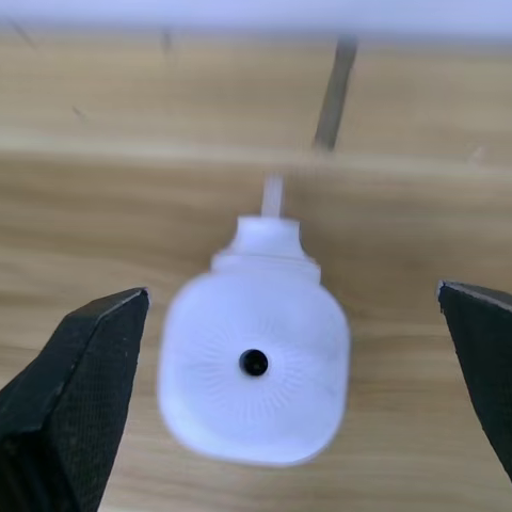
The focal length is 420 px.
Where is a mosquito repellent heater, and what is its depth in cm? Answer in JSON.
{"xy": [254, 371], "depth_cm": 11.9}
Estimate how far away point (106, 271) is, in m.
0.168
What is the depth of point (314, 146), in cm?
17.0
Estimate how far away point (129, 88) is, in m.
0.178
